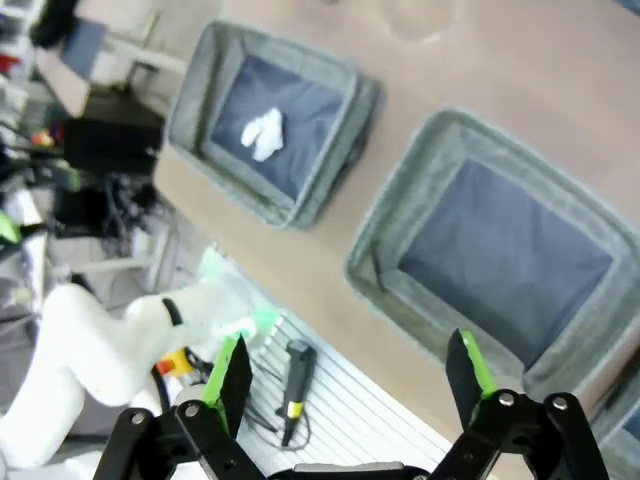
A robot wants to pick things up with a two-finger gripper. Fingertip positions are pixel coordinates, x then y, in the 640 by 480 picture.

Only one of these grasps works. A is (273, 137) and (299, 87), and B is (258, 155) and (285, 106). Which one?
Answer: B

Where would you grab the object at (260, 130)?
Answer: [[263, 165], [282, 106]]

